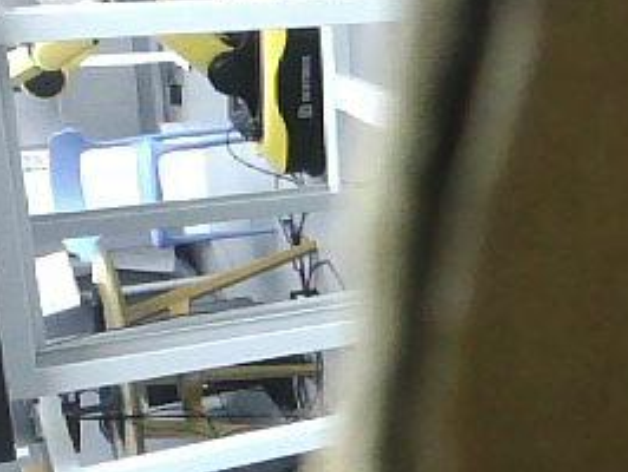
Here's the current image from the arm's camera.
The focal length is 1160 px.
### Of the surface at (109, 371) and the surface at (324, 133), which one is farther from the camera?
Of the surface at (324, 133) and the surface at (109, 371), the one with the larger depth is the surface at (324, 133).

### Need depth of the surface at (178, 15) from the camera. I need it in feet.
The distance from the camera to the surface at (178, 15) comes out to 6.4 feet.

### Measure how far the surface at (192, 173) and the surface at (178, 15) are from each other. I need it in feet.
The actual distance between the surface at (192, 173) and the surface at (178, 15) is close to 9.7 feet.

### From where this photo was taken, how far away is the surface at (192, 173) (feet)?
The camera is separated from the surface at (192, 173) by 16.0 feet.

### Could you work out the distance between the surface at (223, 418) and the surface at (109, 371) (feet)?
The Euclidean distance from the surface at (223, 418) to the surface at (109, 371) measures 5.3 feet.

